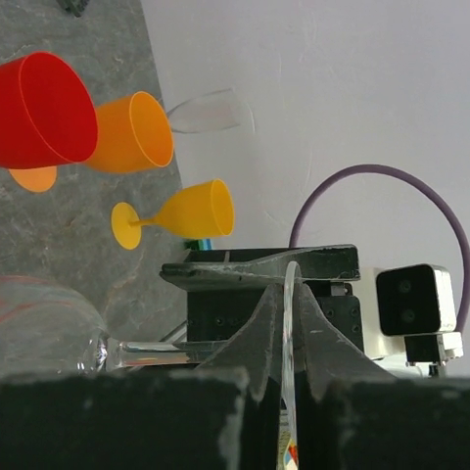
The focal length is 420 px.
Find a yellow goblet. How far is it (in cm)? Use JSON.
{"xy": [194, 209], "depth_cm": 60.0}
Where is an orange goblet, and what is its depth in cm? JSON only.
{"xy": [132, 131], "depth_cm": 42.5}
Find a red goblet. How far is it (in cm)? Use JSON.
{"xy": [23, 111], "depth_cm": 29.4}
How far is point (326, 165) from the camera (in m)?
0.857
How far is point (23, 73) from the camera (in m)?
0.329
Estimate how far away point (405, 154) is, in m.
0.825
